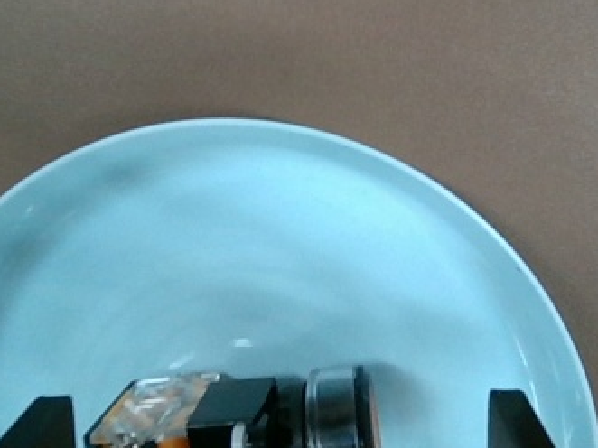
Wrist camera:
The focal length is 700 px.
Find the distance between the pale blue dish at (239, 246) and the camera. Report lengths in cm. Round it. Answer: Close to 19 cm.
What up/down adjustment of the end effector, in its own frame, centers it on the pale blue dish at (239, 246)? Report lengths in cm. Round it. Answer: Move 3 cm up.
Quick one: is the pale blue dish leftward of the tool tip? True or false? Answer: true
